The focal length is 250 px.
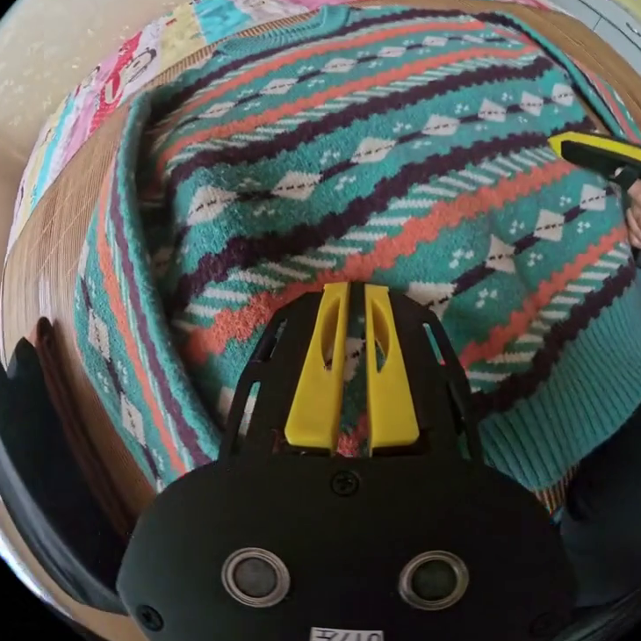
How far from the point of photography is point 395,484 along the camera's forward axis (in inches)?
1.95

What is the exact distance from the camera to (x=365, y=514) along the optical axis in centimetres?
4.5

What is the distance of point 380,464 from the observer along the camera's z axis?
5.4 cm

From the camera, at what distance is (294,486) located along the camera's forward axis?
52mm
